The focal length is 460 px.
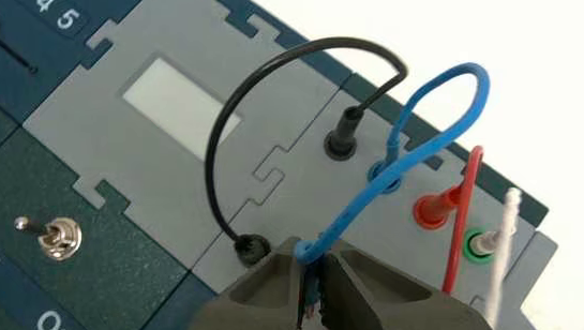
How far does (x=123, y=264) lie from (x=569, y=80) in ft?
0.686

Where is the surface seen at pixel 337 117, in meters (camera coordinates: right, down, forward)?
(0.019, -0.020, 0.195)

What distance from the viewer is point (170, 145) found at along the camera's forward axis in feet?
0.631

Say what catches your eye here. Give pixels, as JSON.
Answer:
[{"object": "blue wire", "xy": [437, 124]}, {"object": "black wire", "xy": [263, 75]}]

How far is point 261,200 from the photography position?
0.609 feet

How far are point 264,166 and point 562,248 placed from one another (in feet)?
0.414

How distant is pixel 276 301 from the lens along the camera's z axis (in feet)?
0.292

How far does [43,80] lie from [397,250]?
0.552 ft

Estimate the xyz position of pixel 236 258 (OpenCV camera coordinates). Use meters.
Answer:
(-0.022, 0.037, 0.180)

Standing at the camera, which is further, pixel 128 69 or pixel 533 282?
pixel 128 69

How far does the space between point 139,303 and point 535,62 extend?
0.201m

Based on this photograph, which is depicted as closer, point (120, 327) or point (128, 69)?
point (120, 327)

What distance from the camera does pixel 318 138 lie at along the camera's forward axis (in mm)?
192

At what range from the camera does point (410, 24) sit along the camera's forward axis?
0.704ft

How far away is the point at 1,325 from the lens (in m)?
0.174

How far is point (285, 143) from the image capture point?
0.630 feet

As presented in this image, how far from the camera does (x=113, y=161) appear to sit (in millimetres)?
190
